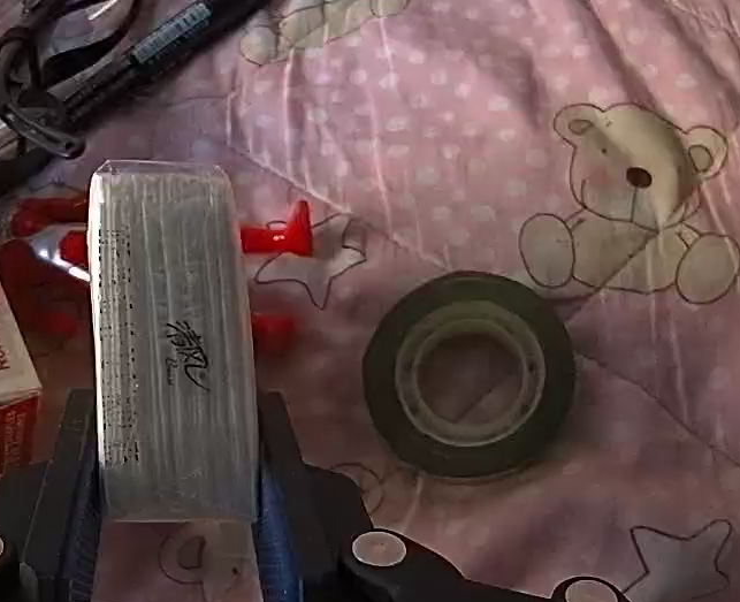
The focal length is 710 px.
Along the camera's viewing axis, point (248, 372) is 11 centimeters out.
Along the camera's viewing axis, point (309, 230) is 18 centimeters out.
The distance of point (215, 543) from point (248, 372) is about 7 centimeters.
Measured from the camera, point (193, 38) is 22 centimeters away.
